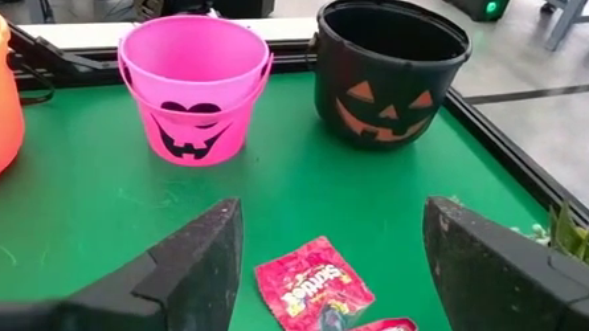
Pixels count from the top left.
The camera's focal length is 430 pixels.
Which lies at a shorter distance from the camera: the point at (444, 326) or the point at (131, 113)?
=> the point at (444, 326)
Give me the depth of the point at (526, 52). No need to be exact. Say it as you would aloud.
=> two thousand nine hundred fifty-five millimetres
Please identify which of the point at (355, 283) and the point at (102, 142) is nearest the camera.
=> the point at (355, 283)
Looking at this photo, what's the depth of the point at (459, 200)? No need to be exact. Say it as you would aloud.
=> four hundred eighty-four millimetres
At what distance from the camera does the point at (56, 236) appear? No need to be exact. Say it as you would aloud.
=> three hundred seventy-six millimetres
